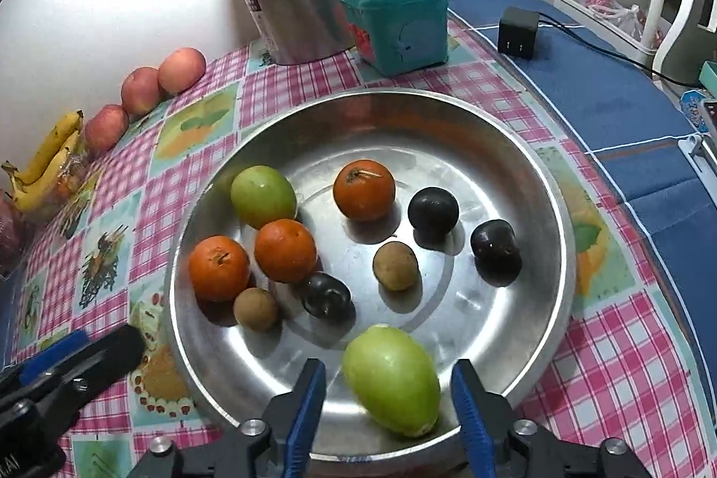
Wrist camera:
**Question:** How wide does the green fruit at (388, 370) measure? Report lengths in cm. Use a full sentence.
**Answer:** The estimated width of the green fruit at (388, 370) is 3.0 centimetres.

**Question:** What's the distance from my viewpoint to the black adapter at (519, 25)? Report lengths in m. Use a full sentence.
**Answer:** Looking through the camera, the black adapter at (519, 25) is about 0.214 metres away.

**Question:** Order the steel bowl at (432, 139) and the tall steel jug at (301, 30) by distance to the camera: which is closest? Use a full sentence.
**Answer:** Between the steel bowl at (432, 139) and the tall steel jug at (301, 30), the lens is nearest to the steel bowl.

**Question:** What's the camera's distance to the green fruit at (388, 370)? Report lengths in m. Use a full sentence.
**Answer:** Measured from the camera, the green fruit at (388, 370) is 0.109 metres away.

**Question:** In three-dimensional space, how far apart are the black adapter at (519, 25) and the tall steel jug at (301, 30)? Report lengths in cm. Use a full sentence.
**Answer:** Between the black adapter at (519, 25) and the tall steel jug at (301, 30), the distance is 22.3 centimetres.

